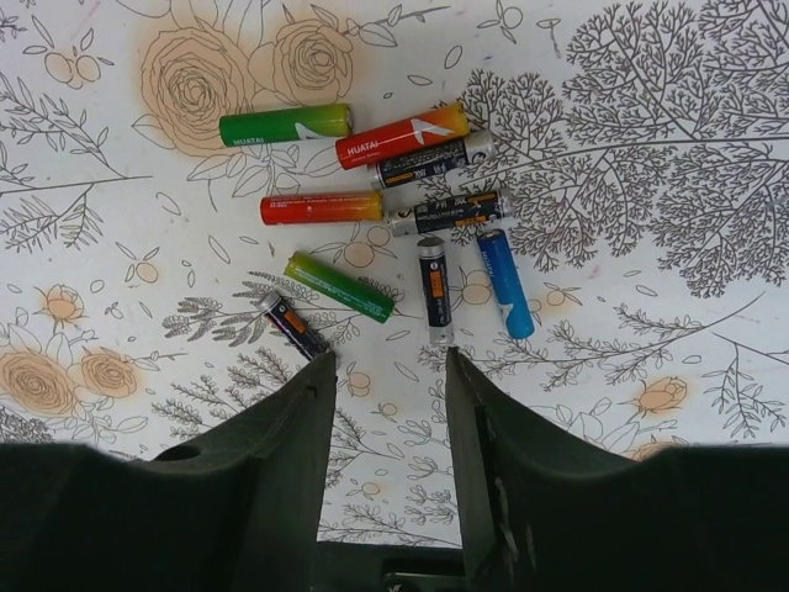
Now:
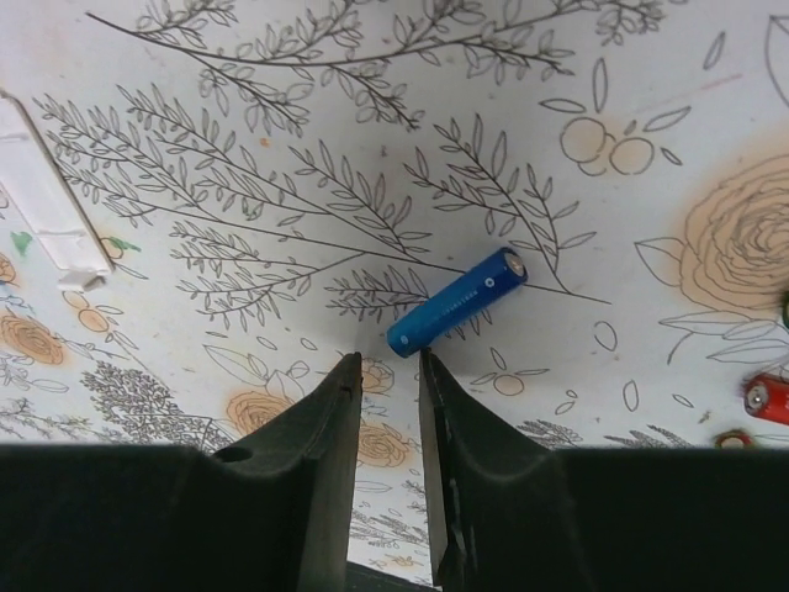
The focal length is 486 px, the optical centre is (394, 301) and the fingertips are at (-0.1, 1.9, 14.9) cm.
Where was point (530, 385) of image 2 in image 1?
[159, 266]
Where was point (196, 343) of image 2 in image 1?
out of view
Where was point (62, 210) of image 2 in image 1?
out of view
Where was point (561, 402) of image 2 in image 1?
[186, 274]
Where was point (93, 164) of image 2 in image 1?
out of view
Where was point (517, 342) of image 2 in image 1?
[126, 231]
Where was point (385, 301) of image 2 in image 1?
[35, 229]
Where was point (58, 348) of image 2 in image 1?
out of view
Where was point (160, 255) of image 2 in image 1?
out of view
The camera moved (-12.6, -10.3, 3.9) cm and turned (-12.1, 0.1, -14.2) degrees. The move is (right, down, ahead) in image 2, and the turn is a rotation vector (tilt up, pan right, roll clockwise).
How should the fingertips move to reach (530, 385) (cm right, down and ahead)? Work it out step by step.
Match in image 1: (159, 266)
Lens distortion: small
Without the rotation = (159, 266) rotated by (12.1, -0.1, 14.2) degrees = (175, 100)
Disparity in x = 175 - 530 = -355 px
Pixels from centre = 175 - 394 = -219 px
Depth = (focal length × move right - pixels from centre × move ahead) / disparity = (486 × (-12.6) - (-219) × 3.9) / (-355) = (-6123.6 - (-854.1)) / (-355) = -5269.5 / (-355) = 14.8 cm
Right of the camera = (x - centre x) × depth / focal length = (530 - 394) × 14.8 / 486 = 4.1 cm
Down from the camera = (y - centre y) × depth / focal length = (385 - 301) × 14.8 / 486 = 2.6 cm
From the fingertips = (right, down, depth) - fingertips = (4.1, 2.6, 14.8) - (-0.1, 1.9, 14.9) = (4.2, 0.7, -0.1) cm
Between the fingers? maybe
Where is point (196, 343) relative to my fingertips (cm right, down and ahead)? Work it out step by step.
Match in image 1: out of view, so can't triangulate
Depth ≈ 17.2 cm
Right of the camera = (x - centre x) × depth / focal length = (196 - 394) × 17.2 / 486 = -7.0 cm
Down from the camera = (y - centre y) × depth / focal length = (343 - 301) × 17.2 / 486 = 1.5 cm
From the fingertips = (right, down, depth) - fingertips = (-7.0, 1.5, 17.2) - (-0.1, 1.9, 14.9) = (-6.9, -0.4, 2.3) cm
Between the fingers? no
